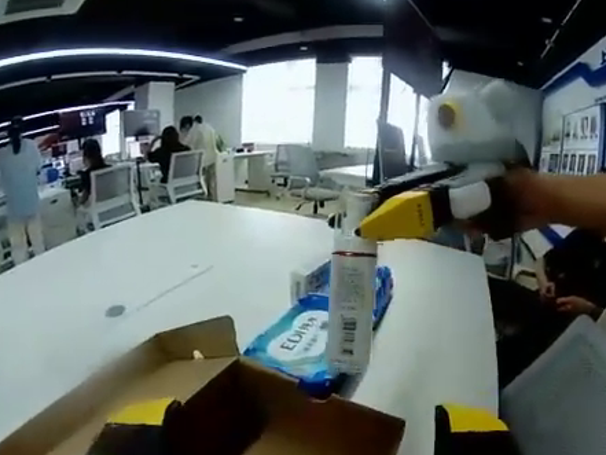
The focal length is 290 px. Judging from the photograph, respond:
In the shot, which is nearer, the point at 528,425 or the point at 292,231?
the point at 528,425

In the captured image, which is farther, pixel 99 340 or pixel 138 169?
pixel 138 169

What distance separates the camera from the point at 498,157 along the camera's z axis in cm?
19.1

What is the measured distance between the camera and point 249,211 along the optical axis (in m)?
1.06

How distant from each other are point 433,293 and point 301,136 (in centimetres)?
451.4

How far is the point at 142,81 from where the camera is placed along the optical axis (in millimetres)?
4694

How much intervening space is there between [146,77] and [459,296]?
6194 millimetres

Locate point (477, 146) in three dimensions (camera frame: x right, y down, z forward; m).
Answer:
(0.137, -0.070, 0.195)

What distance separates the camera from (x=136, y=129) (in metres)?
3.01

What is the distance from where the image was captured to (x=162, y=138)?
9.043 feet

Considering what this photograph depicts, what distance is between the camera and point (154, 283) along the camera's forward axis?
20.55 inches

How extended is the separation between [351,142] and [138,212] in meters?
3.27

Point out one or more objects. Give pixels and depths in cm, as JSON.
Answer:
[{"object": "smooth white desk", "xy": [62, 311], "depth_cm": 40.1}, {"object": "brown cardboard shoe box", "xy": [199, 448], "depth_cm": 18.0}, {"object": "blue glossy wipes packet", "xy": [304, 333], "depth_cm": 33.7}]

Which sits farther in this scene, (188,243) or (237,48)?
(237,48)

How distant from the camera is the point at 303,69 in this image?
4.52 meters

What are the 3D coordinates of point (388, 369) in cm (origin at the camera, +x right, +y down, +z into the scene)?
(11.1, 18.1, 33.1)

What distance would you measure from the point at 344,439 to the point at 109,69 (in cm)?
562.7

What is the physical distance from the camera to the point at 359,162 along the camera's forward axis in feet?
14.23
